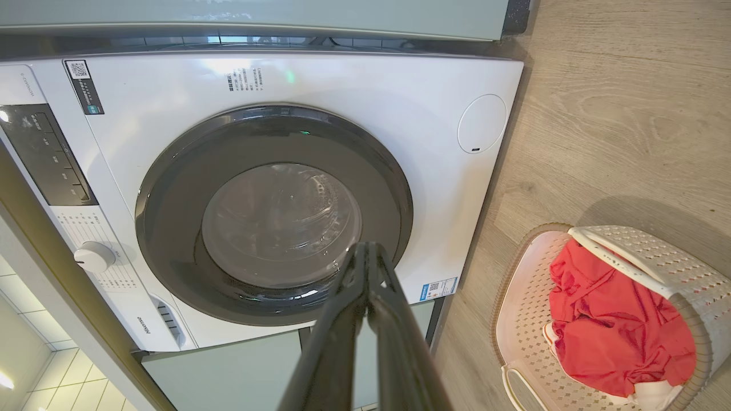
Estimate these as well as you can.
(1) Turn this picture upside down. Is the clothing then on the left or right of the white knob?
Solution: left
(2) After rotating the image 180 degrees, does the white knob appear to the left of the clothing?
Solution: no
(3) If pixel rows were numbered from the bottom of the photo upward, which of the white knob or the clothing would sit on a lower-numbered row?
Solution: the clothing
